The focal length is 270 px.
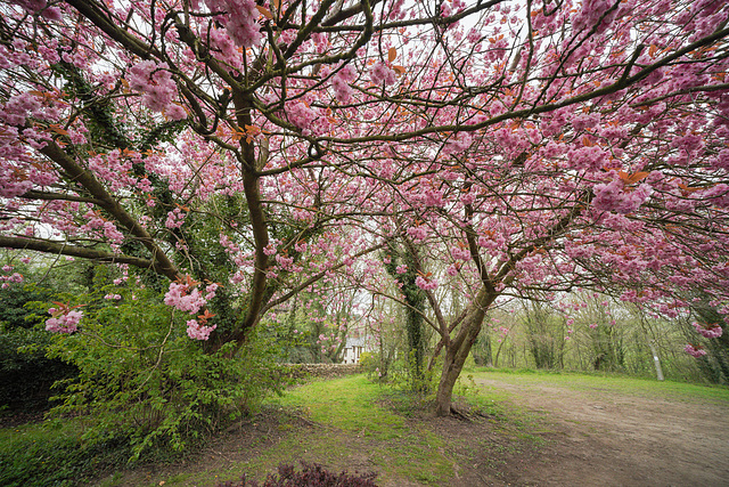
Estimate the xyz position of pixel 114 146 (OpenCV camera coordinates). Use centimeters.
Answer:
(-377, -146, 414)

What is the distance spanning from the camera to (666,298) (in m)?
4.40

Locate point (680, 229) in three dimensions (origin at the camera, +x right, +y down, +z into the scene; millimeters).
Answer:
(3939, -170, 3424)

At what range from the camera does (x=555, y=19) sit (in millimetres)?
3098

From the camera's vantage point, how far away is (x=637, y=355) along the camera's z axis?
15344 millimetres

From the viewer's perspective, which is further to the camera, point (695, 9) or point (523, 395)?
point (523, 395)

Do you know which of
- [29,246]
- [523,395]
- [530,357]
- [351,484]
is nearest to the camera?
[351,484]

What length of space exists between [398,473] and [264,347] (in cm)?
253

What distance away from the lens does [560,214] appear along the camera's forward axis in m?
3.17

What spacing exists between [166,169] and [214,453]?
4399mm

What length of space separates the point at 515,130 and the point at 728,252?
8.21 ft

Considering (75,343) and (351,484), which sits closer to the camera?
(351,484)

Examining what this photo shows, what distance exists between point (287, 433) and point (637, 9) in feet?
23.3

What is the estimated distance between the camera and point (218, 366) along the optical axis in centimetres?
405

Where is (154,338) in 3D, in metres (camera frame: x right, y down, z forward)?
(-2.62, 1.18, 3.42)

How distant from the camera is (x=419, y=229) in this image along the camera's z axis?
3486 millimetres

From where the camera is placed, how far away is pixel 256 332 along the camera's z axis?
443 cm

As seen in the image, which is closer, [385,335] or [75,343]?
[75,343]

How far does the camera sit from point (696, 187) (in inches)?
107

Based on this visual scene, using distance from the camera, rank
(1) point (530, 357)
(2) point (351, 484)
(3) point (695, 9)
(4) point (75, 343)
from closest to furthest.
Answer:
(2) point (351, 484), (3) point (695, 9), (4) point (75, 343), (1) point (530, 357)

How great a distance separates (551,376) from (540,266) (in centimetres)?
1174

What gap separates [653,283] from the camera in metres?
3.96

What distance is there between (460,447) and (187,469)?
143 inches
